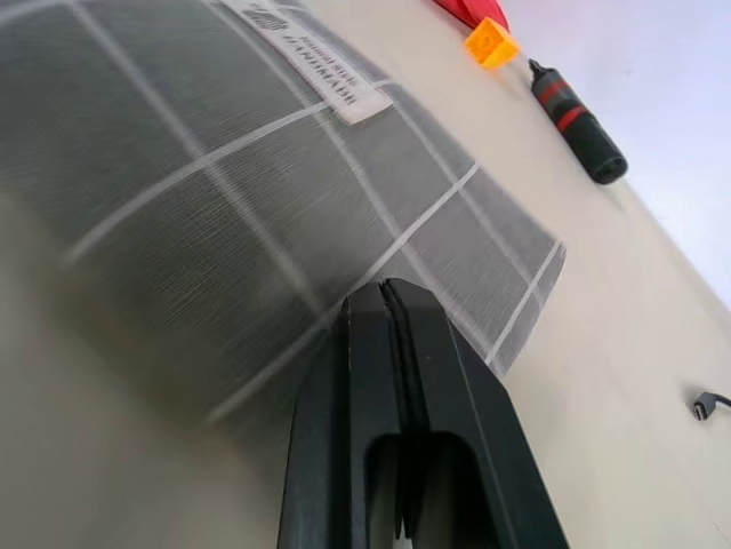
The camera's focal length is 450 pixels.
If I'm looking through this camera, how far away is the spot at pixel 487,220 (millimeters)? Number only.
141
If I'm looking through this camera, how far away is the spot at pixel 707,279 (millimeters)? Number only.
525
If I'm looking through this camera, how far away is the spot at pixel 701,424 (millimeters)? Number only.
255
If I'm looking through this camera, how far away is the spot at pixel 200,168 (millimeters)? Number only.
88
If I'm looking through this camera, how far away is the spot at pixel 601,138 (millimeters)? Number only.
446
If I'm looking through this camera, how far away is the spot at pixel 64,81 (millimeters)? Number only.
85
